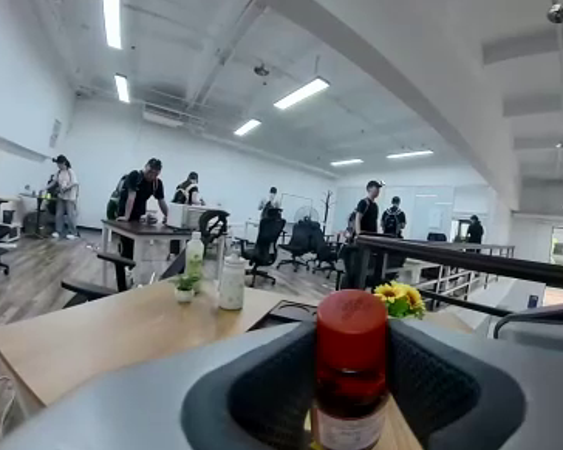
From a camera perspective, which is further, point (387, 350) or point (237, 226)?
point (237, 226)

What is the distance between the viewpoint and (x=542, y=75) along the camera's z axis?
5.557ft

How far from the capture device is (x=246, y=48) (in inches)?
129.03

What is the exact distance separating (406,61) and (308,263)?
4381 mm

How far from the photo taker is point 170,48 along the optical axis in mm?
3315

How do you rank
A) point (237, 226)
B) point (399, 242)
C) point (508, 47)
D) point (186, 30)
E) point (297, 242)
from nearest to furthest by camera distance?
point (399, 242) < point (508, 47) < point (186, 30) < point (297, 242) < point (237, 226)

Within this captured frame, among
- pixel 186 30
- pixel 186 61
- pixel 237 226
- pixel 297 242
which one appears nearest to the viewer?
pixel 186 30

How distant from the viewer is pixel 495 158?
265.0cm

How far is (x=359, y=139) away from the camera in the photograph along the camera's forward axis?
558.5 centimetres

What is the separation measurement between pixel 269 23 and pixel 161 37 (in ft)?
5.83

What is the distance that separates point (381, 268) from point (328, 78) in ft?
12.24

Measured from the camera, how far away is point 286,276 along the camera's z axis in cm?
422.2

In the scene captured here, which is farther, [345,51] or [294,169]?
[294,169]

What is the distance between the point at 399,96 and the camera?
1.55 metres

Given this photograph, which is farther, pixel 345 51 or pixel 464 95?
pixel 464 95

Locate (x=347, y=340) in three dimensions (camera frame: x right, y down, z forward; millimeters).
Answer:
(24, 47, 85)

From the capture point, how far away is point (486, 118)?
233.3cm

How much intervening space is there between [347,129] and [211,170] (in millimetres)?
3549

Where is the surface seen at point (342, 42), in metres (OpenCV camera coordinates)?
(0.308, -1.115, 1.154)

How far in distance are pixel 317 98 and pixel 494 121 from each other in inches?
134.78

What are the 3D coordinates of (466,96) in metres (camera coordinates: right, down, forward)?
(2.064, -1.528, 1.909)

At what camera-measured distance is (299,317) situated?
0.58 meters

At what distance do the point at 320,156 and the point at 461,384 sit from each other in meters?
6.63
